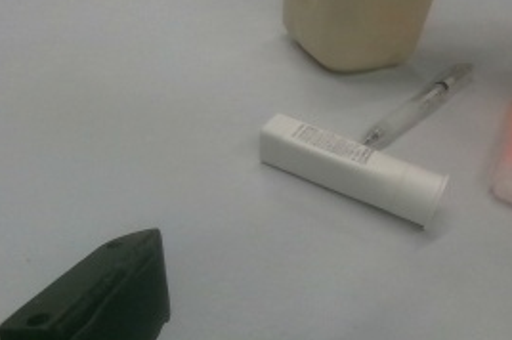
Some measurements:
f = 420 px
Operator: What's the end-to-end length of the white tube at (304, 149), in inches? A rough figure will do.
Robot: 3 inches
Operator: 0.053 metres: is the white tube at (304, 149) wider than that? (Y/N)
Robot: N
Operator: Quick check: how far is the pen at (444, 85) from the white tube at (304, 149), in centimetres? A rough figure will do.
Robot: 14 centimetres
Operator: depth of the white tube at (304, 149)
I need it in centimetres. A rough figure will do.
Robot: 19 centimetres
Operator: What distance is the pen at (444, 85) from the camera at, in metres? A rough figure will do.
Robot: 0.28 metres
